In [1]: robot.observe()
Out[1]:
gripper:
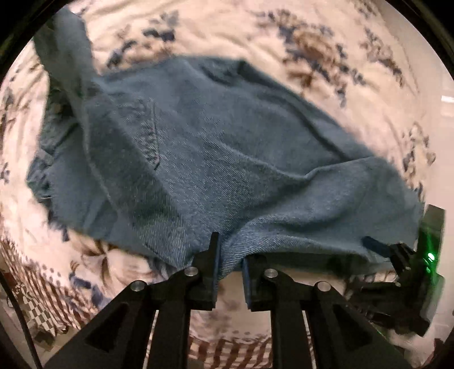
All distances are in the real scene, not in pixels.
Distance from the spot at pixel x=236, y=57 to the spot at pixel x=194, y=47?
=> 2.3 inches
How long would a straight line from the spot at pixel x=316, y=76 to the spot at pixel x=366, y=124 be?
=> 4.3 inches
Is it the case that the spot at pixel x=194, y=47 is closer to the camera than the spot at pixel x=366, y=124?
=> yes
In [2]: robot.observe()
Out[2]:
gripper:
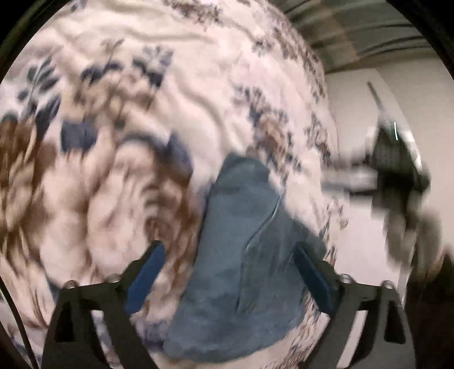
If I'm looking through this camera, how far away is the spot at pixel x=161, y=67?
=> 7.7 inches
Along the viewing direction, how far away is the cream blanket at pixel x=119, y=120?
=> 6.3 inches
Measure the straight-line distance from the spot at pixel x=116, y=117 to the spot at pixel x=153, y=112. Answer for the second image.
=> 1.9 inches
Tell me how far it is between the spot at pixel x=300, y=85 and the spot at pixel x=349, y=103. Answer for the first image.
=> 3.4 inches
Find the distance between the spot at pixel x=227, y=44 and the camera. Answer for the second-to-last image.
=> 6.5 inches
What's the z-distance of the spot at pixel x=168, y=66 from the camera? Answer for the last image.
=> 8.0 inches
